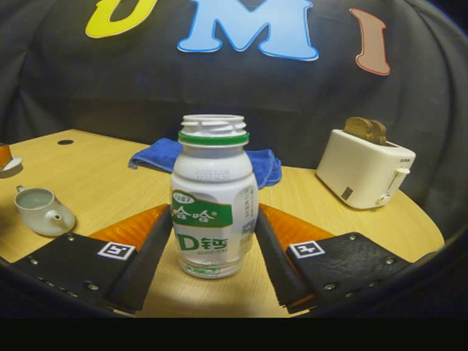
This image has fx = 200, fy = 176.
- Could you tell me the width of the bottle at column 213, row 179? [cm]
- roughly 5.5 cm
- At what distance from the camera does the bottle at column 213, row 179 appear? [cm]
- Roughly 10.9 cm from the viewpoint.
